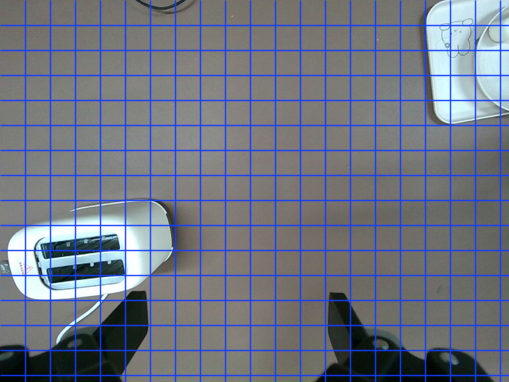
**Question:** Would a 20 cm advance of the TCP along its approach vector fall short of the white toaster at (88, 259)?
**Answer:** yes

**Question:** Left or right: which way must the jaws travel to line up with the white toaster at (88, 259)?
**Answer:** Left!

